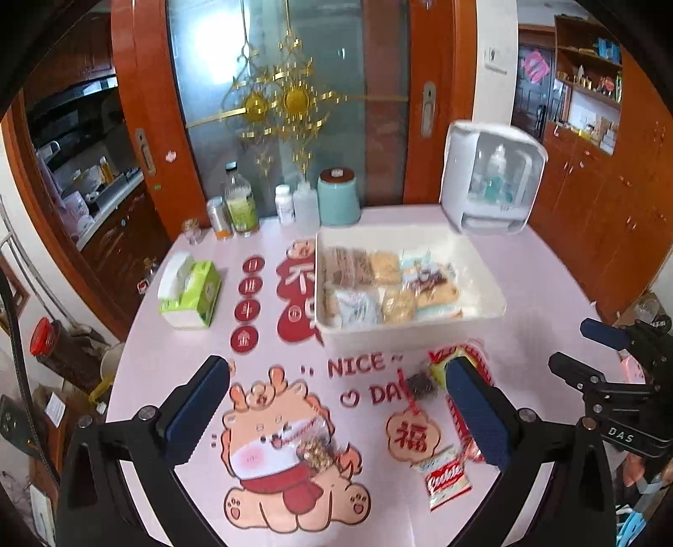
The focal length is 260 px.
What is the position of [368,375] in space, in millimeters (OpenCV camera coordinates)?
(54, 144, 393)

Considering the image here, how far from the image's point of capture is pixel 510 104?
49.9 cm

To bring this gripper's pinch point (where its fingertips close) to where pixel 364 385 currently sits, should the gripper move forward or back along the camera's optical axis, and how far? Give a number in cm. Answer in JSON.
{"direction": "forward", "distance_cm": 25.1}

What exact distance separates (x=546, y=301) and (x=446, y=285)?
11.38 inches

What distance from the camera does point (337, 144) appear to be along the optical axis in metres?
0.63

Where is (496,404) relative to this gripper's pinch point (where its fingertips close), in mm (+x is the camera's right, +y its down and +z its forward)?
(56, 6, -62)

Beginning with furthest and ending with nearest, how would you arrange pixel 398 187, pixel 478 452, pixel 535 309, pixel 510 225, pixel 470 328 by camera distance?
pixel 398 187, pixel 510 225, pixel 535 309, pixel 470 328, pixel 478 452

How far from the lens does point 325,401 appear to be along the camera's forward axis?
365mm

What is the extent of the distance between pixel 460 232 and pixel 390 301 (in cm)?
36.1

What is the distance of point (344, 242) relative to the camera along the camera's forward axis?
1.771 feet

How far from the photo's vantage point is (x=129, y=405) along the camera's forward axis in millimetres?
338

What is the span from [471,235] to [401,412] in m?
0.52

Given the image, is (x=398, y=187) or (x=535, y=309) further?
(x=398, y=187)

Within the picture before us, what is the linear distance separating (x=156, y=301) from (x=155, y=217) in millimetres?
1396

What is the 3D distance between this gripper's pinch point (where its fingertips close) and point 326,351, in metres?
0.31

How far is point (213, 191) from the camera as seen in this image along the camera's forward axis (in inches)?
26.16

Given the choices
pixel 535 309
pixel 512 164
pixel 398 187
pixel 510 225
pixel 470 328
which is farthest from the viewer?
pixel 398 187

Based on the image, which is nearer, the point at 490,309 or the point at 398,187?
the point at 490,309

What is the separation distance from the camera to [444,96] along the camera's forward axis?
1.676 ft

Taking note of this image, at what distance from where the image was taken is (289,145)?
0.61 meters

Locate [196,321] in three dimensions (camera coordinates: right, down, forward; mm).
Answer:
(-266, 69, 445)

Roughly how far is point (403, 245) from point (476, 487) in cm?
48.8

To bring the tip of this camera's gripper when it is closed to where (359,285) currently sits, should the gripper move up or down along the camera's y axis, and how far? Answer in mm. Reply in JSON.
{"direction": "up", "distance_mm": 33}

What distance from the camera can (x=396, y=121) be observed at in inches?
23.22

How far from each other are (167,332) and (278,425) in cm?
31.6

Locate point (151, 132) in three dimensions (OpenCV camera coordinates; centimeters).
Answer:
(-50.6, -42.3, 48.7)

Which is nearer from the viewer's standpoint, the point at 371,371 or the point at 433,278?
the point at 371,371
